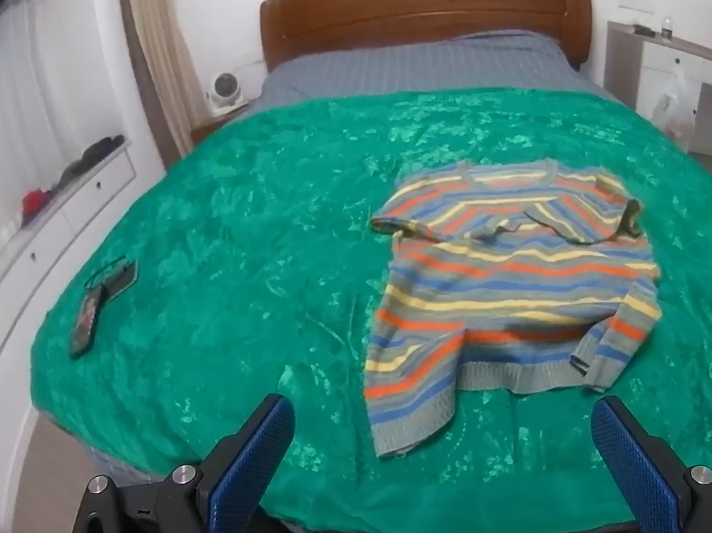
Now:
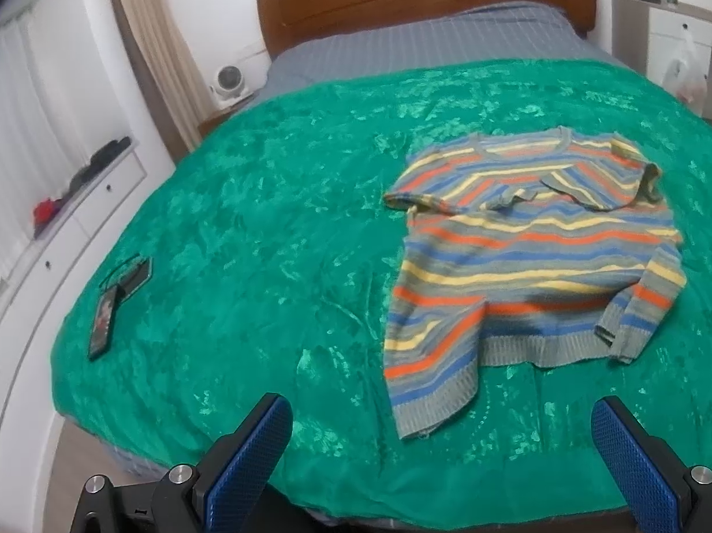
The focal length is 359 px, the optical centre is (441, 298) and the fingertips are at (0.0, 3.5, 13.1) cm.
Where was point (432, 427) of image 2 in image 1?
[409, 446]
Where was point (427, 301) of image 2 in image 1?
[408, 325]
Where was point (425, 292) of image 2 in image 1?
[407, 316]
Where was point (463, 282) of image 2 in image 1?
[444, 309]
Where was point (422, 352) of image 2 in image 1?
[402, 374]
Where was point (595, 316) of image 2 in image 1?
[570, 346]
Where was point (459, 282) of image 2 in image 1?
[440, 308]
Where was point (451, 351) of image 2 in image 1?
[430, 374]
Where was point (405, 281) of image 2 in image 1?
[387, 304]
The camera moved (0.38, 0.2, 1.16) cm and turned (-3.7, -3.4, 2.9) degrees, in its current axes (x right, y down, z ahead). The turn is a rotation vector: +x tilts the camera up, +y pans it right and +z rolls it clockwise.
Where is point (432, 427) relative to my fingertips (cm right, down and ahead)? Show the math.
Same point in image 1: (409, 446)
Lens distortion: small
Without the rotation = (409, 446) rotated by (3.7, 3.4, -2.9) degrees = (438, 420)
Shift in y = 420 - 427 = -7 px, too small to triangulate
Estimated depth: about 29.6 cm
Right of the camera: about -0.8 cm
Down from the camera: about 11.2 cm
Offset = (right, down, depth) - fingertips = (-0.8, 11.2, 29.6) - (0.0, 3.5, 13.1) = (-0.8, 7.7, 16.5) cm
Would the fingertips close on that exact spot? no
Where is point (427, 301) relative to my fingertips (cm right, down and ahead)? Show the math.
Same point in image 1: (408, 325)
Lens distortion: small
Without the rotation = (408, 325) rotated by (3.7, 3.4, -2.9) degrees = (430, 303)
Shift in x = 430 - 427 = 3 px, too small to triangulate
Estimated depth: about 36.9 cm
Right of the camera = (x - centre x) * depth / focal length = (427 - 441) * 36.9 / 359 = -1.4 cm
Down from the camera = (y - centre y) * depth / focal length = (301 - 298) * 36.9 / 359 = 0.3 cm
Offset = (right, down, depth) - fingertips = (-1.4, 0.3, 36.9) - (0.0, 3.5, 13.1) = (-1.4, -3.2, 23.8) cm
Would the fingertips close on that exact spot? no
